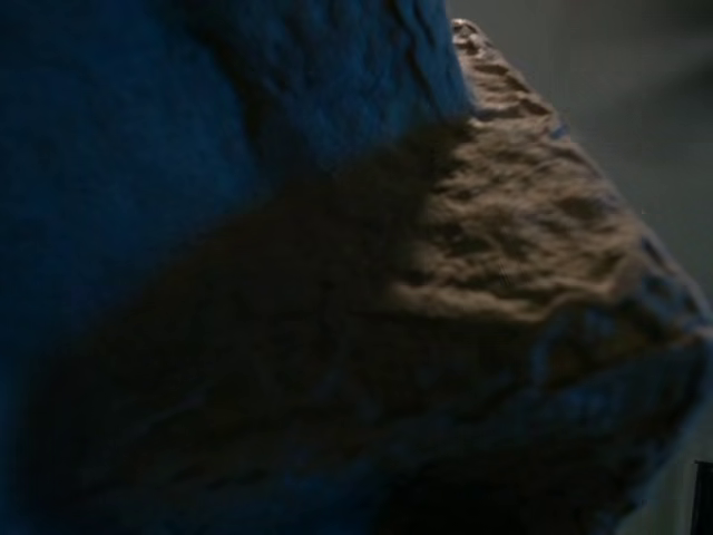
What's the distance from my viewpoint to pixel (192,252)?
7.2 cm
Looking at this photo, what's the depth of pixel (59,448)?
6.1 cm
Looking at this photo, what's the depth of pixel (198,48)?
6.7 cm
